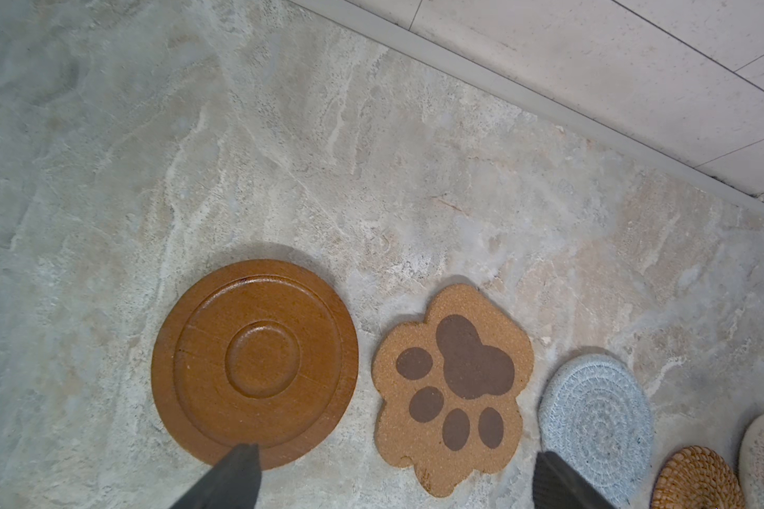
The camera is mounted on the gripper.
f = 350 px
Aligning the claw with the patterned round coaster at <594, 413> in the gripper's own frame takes 14.8 centimetres right and 13.6 centimetres down.
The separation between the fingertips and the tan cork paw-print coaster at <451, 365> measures 15.0 centimetres.
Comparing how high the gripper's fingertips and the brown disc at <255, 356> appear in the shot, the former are lower.
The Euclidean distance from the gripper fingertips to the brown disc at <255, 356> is 13.6 centimetres.
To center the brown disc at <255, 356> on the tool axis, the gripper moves 8.4 centimetres left and 5.2 centimetres down.
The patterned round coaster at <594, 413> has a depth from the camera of 27.0 centimetres.
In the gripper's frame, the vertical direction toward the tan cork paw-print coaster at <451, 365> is down.
